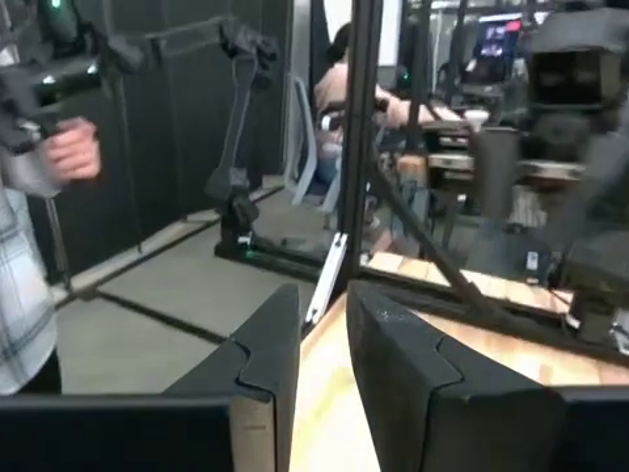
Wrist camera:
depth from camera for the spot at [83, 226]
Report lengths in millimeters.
Roughly 2361 mm.
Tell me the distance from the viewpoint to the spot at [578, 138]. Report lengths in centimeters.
I'd estimate 25.9 cm.
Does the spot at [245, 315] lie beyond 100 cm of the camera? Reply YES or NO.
YES
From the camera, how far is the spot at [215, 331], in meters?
Its depth is about 2.017 m.
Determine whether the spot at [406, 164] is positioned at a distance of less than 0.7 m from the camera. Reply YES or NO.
NO
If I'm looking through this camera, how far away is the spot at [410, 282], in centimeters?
Estimated at 75.2 cm.
